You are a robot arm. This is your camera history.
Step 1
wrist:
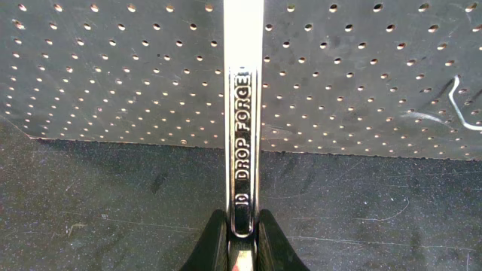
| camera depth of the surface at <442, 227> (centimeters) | 24.0 |
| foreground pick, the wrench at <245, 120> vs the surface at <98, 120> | wrench at <245, 120> |
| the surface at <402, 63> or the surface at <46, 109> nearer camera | surface at <402, 63> |
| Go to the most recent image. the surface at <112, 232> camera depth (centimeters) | 25.6 |
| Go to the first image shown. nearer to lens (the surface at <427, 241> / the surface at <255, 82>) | surface at <255, 82> |
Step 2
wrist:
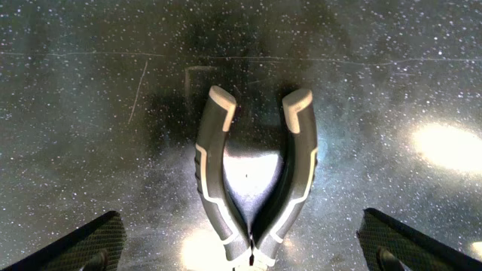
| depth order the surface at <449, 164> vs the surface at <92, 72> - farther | surface at <449, 164> |
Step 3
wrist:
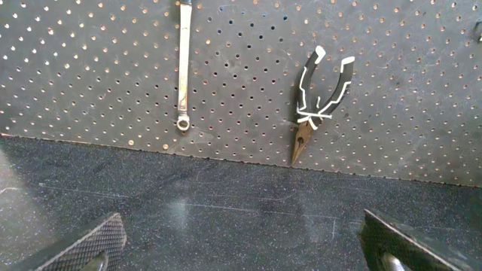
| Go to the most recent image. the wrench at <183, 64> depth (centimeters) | 31.5 |
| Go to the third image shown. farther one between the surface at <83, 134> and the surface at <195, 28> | surface at <83, 134> |
